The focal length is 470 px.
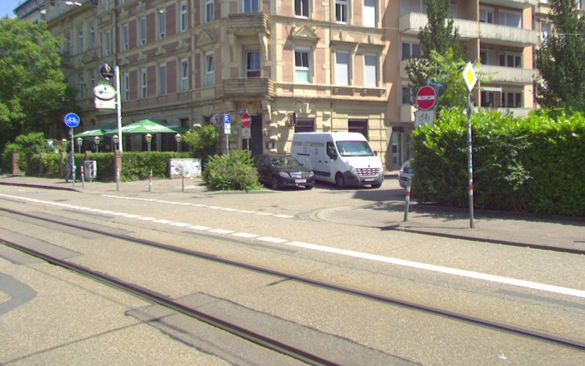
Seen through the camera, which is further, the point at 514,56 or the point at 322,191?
the point at 514,56

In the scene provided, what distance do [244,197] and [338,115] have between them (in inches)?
478

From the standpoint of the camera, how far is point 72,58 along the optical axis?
41897mm

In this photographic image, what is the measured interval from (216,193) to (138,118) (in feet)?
59.3

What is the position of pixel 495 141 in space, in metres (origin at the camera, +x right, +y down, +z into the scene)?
(4.35, -0.86, 9.83)

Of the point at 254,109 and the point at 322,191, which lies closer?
the point at 322,191

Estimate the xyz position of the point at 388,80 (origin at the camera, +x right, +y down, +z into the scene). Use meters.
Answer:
(6.06, -6.28, 29.04)

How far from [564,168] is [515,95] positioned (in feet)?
89.9

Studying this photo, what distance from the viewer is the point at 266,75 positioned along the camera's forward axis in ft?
85.5

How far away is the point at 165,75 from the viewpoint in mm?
31190

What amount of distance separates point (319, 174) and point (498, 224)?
42.0ft

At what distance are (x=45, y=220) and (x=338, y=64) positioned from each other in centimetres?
1988

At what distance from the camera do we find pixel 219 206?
14.1 meters

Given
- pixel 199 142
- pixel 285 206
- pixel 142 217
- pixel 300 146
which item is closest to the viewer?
pixel 142 217

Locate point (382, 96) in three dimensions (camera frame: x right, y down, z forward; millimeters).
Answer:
(5625, -5252, 28906)

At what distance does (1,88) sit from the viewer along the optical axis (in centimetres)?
3653

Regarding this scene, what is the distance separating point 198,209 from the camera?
43.7 feet

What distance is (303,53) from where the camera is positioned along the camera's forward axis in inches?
1061

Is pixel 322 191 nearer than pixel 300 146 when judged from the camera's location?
Yes

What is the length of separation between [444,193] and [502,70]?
24.3 m

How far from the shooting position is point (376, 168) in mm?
19819

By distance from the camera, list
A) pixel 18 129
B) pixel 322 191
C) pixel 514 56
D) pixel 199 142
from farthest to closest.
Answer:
1. pixel 18 129
2. pixel 514 56
3. pixel 199 142
4. pixel 322 191

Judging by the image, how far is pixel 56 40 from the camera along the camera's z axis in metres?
44.6
